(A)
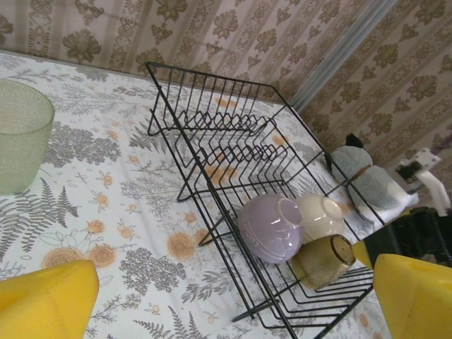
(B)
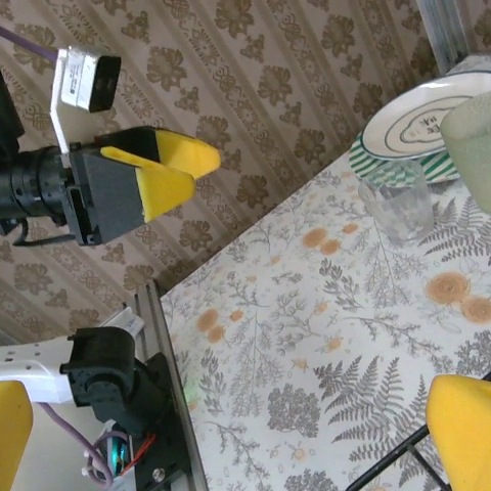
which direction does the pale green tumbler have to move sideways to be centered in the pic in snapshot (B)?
left
